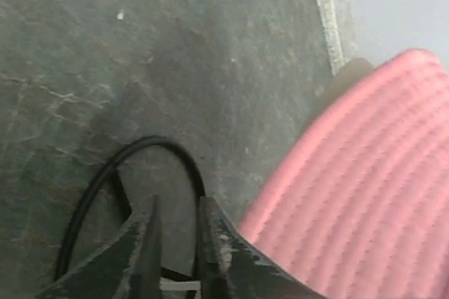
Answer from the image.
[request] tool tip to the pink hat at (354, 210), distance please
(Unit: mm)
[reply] about 53 millimeters
